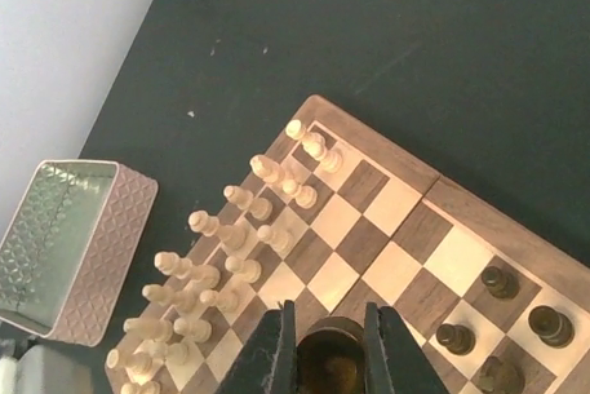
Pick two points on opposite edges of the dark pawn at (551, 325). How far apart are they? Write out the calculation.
Physical size ~ 1.4 cm
Opposite edges: (540, 337), (563, 314)
Apparent size = sqrt((563 - 540)**2 + (337 - 314)**2) = 33 px
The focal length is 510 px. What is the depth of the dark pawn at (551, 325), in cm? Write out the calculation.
Distance = focal length * physical size / apparent size = 510 * 1.4 / 33 = 21.6 cm
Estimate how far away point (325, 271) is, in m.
0.335
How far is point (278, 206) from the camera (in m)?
0.384
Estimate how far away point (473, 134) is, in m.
0.345
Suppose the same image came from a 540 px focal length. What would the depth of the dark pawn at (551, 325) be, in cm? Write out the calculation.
Distance = focal length * physical size / apparent size = 540 * 1.4 / 33 = 22.9 cm
